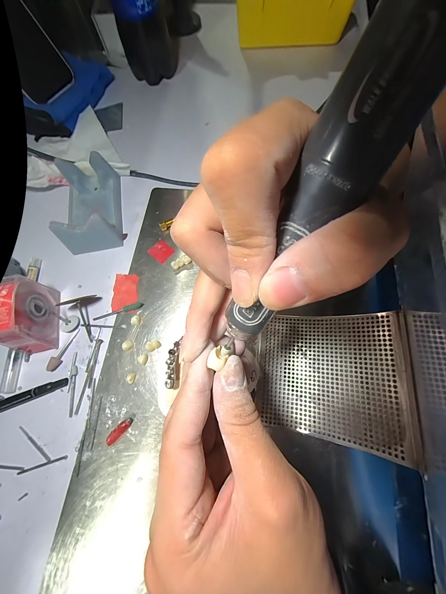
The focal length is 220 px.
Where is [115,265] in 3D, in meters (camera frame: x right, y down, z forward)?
(-0.122, -0.036, 0.247)

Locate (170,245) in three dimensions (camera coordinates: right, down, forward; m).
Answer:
(-0.062, -0.061, 0.254)

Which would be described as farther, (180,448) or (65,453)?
(65,453)

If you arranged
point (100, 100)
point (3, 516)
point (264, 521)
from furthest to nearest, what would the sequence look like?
point (100, 100), point (3, 516), point (264, 521)

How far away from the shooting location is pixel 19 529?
180 mm

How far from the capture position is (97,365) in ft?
0.710

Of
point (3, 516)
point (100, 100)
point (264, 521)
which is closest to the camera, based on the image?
point (264, 521)

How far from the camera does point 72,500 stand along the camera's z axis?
0.182 meters

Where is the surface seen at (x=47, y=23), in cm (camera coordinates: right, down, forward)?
(-26.3, -41.0, 32.5)

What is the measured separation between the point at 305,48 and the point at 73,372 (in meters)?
0.578

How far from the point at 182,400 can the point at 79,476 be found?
170mm

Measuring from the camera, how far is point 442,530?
11.1 cm

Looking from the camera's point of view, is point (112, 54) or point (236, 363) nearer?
point (236, 363)

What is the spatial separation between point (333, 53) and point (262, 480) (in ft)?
1.924

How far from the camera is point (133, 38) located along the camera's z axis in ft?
0.968

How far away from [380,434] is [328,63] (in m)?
0.560

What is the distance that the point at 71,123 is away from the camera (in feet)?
1.008

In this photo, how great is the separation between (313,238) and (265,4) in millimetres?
486

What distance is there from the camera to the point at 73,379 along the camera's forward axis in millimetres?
212

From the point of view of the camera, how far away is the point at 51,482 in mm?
189

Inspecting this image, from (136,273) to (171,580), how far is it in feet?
0.733

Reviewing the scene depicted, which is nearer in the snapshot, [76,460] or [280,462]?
[280,462]

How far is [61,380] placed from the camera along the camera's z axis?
0.690 feet
